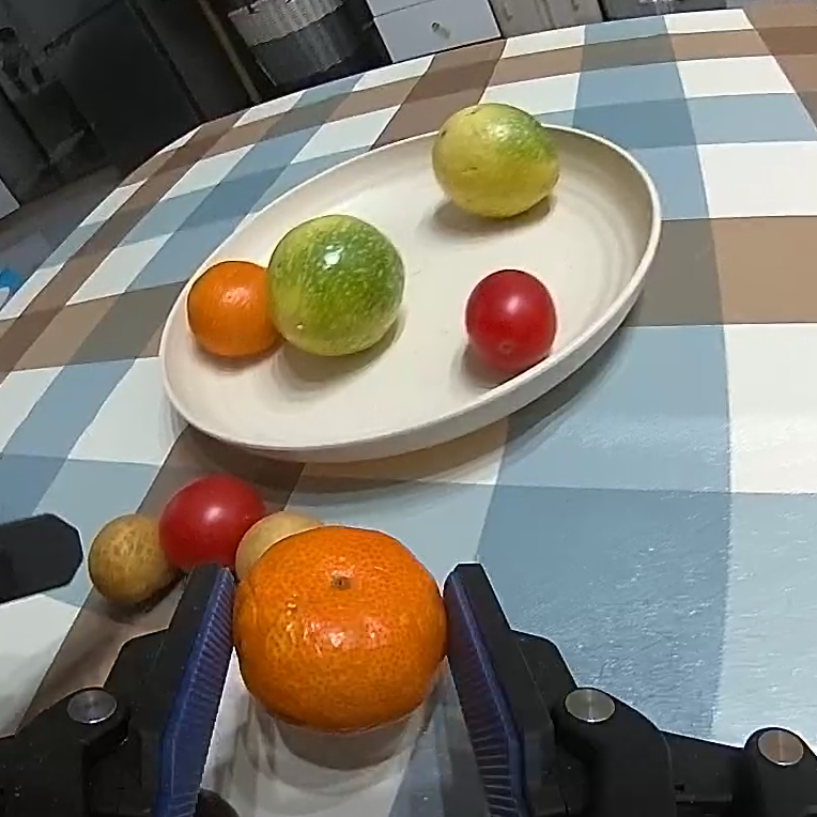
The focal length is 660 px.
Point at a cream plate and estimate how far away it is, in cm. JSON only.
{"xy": [415, 389], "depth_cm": 21.5}
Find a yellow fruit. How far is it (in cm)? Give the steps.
Position in the image: (130, 568)
Edge pixels: (111, 521), (144, 601)
Size in pixels = √((144 - 111)² + (601 - 521)²) = 87 px
Physical size ≈ 2.7 cm
Depth = focal length · physical size / size in pixels = 660 · 2.7 / 87 = 20.5 cm
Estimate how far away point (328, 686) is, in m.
0.103
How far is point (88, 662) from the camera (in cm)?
19.5
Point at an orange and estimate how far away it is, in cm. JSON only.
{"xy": [338, 616], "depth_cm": 10.7}
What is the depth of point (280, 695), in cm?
10.7
